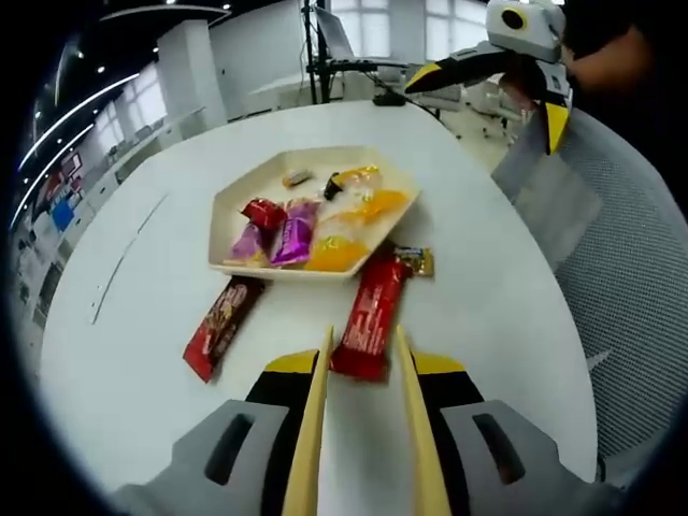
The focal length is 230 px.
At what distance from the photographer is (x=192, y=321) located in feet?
0.501

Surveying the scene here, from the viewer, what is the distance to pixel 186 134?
273.4 centimetres

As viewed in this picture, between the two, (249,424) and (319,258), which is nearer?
(249,424)

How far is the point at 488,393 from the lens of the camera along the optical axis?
0.111 m

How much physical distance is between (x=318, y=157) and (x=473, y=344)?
271 millimetres

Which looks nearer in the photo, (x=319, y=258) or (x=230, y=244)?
(x=319, y=258)

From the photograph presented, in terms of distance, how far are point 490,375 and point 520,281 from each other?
0.299ft

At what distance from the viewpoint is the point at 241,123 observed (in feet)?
1.906

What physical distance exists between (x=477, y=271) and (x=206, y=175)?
1.474 ft

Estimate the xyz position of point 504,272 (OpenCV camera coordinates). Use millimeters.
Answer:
(126, 16, 171)

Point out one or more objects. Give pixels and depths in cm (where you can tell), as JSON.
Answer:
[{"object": "grey mesh chair", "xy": [624, 312]}, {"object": "cream hexagonal tray", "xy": [231, 210], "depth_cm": 22.8}, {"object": "red bar", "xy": [369, 317], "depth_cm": 14.1}, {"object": "darker red wrapper", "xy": [220, 323], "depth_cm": 14.0}, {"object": "white table", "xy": [118, 355]}, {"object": "small gold-wrapped sweet", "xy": [415, 260], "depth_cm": 17.6}]

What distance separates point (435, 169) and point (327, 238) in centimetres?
20.7

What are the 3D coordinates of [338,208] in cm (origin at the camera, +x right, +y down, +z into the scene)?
(-2.3, -4.7, 22.6)

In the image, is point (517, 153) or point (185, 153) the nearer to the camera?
point (517, 153)

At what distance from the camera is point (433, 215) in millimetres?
222

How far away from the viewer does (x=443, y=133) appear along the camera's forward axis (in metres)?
0.383

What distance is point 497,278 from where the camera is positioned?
0.168 meters

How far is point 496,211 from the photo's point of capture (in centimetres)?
22.5
